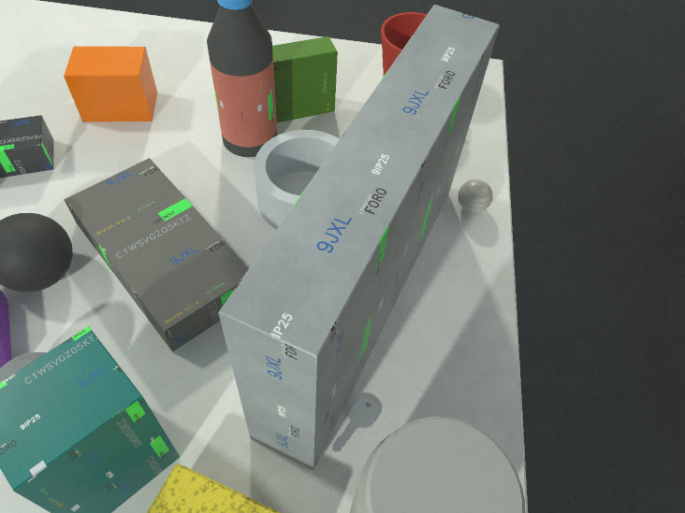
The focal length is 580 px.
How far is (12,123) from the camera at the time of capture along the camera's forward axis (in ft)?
1.874

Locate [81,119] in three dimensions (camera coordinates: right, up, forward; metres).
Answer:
(-0.281, 0.148, 0.623)

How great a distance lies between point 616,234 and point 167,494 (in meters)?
1.285

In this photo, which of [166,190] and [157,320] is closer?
[157,320]

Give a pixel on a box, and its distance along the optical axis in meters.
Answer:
(74, 432), 0.318 meters

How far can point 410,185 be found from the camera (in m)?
0.334

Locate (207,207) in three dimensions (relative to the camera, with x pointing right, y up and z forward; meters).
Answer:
(-0.133, 0.048, 0.568)

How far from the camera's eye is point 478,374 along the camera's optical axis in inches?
18.93

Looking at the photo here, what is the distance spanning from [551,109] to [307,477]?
147.9 centimetres

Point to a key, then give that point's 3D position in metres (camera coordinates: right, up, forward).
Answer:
[357,420], at (0.012, -0.127, 0.450)

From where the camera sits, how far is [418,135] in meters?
0.358

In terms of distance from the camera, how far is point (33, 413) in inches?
12.72

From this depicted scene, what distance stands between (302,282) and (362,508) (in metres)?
0.117

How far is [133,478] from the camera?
1.301 feet

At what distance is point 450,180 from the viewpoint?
1.818ft

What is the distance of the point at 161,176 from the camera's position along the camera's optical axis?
54.0 centimetres

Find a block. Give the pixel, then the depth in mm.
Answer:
[111, 83], 588 mm

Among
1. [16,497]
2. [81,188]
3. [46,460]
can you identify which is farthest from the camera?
[81,188]

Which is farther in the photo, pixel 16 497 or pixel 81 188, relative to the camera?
pixel 81 188

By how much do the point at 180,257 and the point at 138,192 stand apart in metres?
0.086
